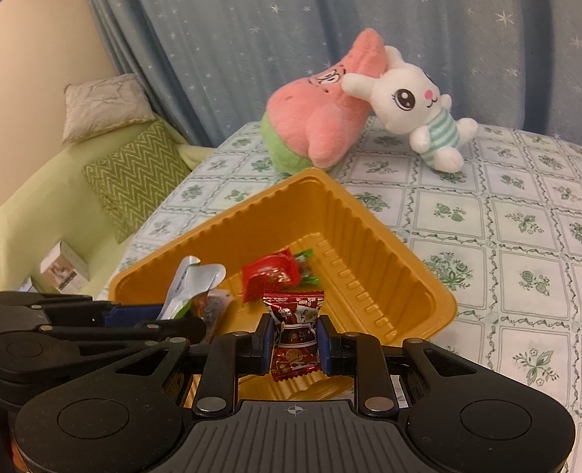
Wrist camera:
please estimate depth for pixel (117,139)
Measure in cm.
around 101.0 cm
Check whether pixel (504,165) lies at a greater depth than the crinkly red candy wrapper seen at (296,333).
yep
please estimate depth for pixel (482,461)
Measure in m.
around 0.031 m
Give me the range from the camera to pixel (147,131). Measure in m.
around 1.061 m
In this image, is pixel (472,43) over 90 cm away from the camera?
nope
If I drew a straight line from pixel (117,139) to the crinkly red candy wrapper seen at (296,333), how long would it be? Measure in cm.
around 124.3 cm
